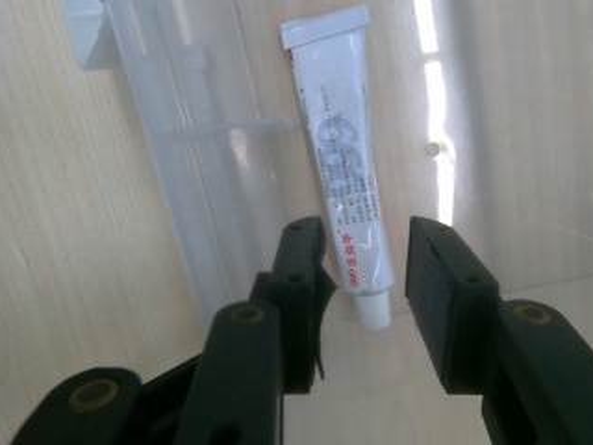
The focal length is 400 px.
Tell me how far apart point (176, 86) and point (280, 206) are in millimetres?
66

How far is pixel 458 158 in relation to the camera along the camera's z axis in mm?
172

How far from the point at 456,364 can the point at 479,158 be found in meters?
0.12

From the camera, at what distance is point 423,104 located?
167mm

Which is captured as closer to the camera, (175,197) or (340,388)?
(175,197)

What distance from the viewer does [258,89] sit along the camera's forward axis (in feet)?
0.56

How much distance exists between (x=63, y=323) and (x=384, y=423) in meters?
0.17

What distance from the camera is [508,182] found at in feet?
0.57

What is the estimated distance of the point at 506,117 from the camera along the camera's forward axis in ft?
0.55

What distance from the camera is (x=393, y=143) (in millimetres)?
172

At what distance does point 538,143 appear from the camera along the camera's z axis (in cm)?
16.9

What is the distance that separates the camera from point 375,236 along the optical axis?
16.5 cm

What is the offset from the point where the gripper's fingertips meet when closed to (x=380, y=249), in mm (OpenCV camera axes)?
(18, 5, 55)

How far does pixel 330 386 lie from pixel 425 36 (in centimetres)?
17.0

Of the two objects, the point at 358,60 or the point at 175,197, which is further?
the point at 175,197

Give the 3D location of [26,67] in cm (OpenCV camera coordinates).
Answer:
(-11.0, -6.4, 17.3)

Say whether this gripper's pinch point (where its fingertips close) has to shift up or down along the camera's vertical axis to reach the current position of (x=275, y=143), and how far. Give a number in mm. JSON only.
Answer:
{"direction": "up", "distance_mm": 40}

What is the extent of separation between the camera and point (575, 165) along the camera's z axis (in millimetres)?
170

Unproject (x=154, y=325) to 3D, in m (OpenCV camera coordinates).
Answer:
(-0.068, 0.050, 0.201)

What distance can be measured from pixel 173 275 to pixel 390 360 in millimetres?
114

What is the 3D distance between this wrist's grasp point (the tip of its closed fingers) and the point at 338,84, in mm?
72

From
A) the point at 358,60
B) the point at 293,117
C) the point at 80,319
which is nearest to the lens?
the point at 358,60

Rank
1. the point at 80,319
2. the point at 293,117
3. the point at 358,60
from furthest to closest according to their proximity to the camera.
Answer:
the point at 80,319, the point at 293,117, the point at 358,60

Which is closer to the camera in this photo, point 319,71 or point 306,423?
point 319,71

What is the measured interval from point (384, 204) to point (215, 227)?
77 millimetres

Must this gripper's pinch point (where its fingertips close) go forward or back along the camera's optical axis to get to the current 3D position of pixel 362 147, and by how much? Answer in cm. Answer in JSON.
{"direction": "forward", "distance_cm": 4.6}

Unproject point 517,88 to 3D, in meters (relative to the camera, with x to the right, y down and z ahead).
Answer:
(0.094, -0.057, 0.163)
